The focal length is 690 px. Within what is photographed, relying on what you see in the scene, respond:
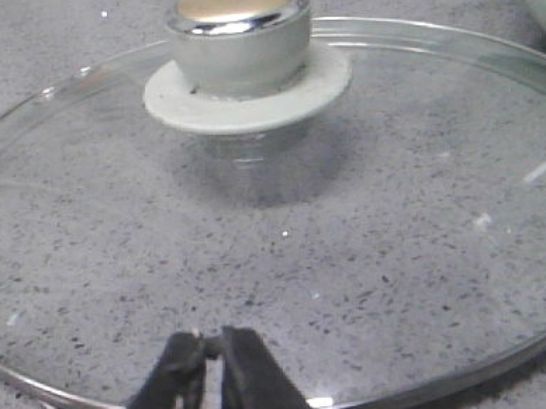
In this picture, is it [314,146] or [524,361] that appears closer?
[524,361]

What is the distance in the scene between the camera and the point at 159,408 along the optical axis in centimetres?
8.4

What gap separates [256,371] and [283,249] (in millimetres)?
120

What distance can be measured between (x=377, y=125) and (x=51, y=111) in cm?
14.9

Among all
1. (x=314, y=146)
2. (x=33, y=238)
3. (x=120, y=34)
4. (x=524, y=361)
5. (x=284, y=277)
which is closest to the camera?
(x=524, y=361)

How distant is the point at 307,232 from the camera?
22.1 centimetres

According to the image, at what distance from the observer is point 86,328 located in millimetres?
193

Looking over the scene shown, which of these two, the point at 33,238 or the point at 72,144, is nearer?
the point at 33,238

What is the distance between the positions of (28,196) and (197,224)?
0.237 feet

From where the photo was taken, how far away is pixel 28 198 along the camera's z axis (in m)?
0.255

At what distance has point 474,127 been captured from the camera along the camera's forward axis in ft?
0.871

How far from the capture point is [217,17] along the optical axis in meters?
0.234

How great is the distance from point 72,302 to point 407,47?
206 mm

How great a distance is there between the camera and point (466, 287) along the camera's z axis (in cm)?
19.5

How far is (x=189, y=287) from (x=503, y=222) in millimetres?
96

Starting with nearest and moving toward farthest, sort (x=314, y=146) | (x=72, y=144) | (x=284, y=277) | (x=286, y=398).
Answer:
(x=286, y=398), (x=284, y=277), (x=314, y=146), (x=72, y=144)

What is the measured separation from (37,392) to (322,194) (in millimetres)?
113

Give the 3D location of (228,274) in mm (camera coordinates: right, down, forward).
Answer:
(-13, 21, 207)

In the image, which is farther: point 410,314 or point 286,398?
point 410,314

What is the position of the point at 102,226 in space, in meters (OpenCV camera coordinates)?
(-0.059, 0.008, 0.234)

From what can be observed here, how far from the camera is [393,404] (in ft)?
0.526

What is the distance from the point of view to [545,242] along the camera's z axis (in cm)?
20.7

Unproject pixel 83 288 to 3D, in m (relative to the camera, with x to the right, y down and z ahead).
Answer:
(-0.058, 0.026, 0.207)
